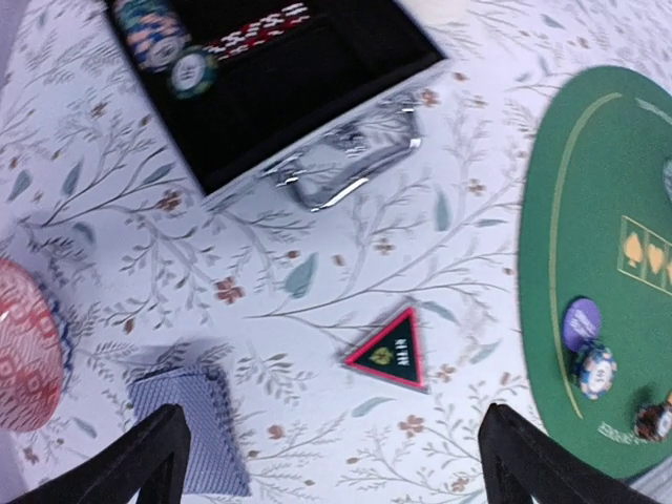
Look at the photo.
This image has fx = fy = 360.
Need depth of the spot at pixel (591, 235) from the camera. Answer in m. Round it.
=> 0.26m
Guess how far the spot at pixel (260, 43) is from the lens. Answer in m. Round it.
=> 0.23m
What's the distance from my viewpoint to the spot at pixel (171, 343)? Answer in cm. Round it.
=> 22cm
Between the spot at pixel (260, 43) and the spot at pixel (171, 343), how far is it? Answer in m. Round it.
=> 0.22m
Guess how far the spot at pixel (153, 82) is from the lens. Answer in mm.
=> 211mm
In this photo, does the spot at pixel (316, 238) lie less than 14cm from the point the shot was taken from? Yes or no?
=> no
